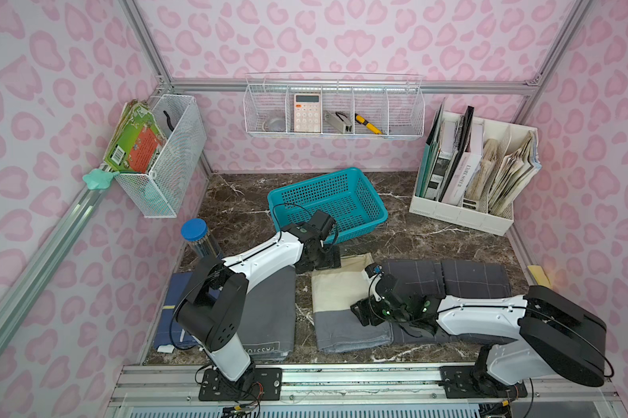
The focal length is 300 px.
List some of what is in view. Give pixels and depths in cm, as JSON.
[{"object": "pink white book", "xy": [457, 188], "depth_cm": 101.0}, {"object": "metal tape roll", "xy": [276, 125], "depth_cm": 98.2}, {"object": "green folder", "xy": [430, 152], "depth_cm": 89.3}, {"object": "grey stapler", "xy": [341, 124], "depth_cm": 91.3}, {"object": "blue lidded pencil jar", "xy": [194, 231], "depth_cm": 80.8}, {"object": "white file organizer", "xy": [473, 170], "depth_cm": 94.8}]
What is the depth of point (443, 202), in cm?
101.9
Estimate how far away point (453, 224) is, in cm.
105.6
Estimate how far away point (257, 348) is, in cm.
78.9
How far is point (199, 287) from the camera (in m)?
0.48
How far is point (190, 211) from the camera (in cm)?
114.2
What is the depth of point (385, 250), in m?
1.00
